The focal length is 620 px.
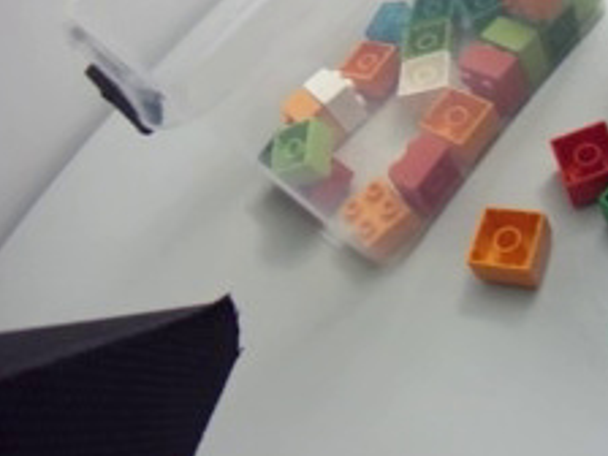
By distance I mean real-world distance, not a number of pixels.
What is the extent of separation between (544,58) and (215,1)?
0.662ft

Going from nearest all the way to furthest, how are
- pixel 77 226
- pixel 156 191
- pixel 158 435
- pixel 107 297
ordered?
pixel 158 435 < pixel 107 297 < pixel 156 191 < pixel 77 226

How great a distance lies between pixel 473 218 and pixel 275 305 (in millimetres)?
127

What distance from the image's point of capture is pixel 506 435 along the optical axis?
0.828ft

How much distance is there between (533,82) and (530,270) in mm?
126

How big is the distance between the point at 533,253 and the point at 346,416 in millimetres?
123

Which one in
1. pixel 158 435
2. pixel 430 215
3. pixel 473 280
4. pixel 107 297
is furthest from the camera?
pixel 107 297

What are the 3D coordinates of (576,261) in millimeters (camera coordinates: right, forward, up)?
(129, 274, -18)

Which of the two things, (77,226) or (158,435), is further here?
(77,226)

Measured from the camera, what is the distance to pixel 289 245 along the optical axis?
38.2 cm

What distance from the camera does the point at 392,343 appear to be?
0.308 m

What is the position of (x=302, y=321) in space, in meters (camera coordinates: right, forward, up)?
(-0.002, 0.346, -0.053)

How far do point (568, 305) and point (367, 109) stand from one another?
0.130m

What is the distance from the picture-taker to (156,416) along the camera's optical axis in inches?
3.27

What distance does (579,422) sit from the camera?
23.7 cm

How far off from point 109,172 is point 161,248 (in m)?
0.140

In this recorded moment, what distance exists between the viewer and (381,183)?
0.292 metres

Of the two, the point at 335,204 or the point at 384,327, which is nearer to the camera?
the point at 335,204

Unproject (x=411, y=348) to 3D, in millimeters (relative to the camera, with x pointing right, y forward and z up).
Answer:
(52, 301, -61)

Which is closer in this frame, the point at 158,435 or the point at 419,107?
the point at 158,435

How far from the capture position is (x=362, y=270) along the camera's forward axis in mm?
343

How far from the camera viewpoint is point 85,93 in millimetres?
607

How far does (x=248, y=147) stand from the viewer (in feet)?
0.775
